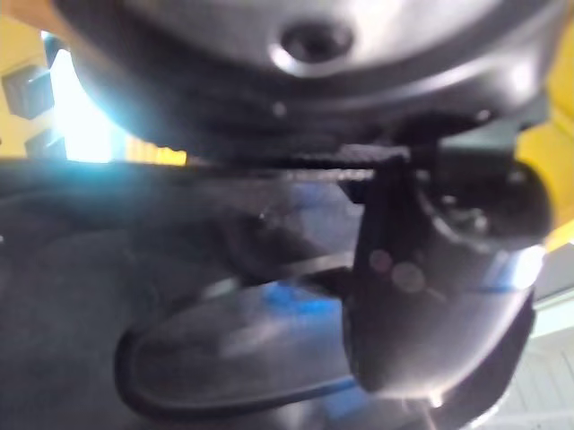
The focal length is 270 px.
Prompt: What distance is there between pixel <387, 332> and pixel <188, 221> (cm)? Leave out the unit.
Response: 6.6

Prompt: What distance is there between pixel <413, 364> and pixel <169, 339> (cm)? Leave out the unit.
Response: 9.1

Prompt: What distance is there between pixel <233, 335> and pixel <469, 90> (cm)? Leave out the unit.
Response: 11.1

Prompt: which is nearer, pixel <188, 221> or pixel <169, 339>
Response: pixel <188, 221>

Prompt: Guess how far pixel <387, 332> is from the lens. [cm] Leave out the unit.
Response: 6.7

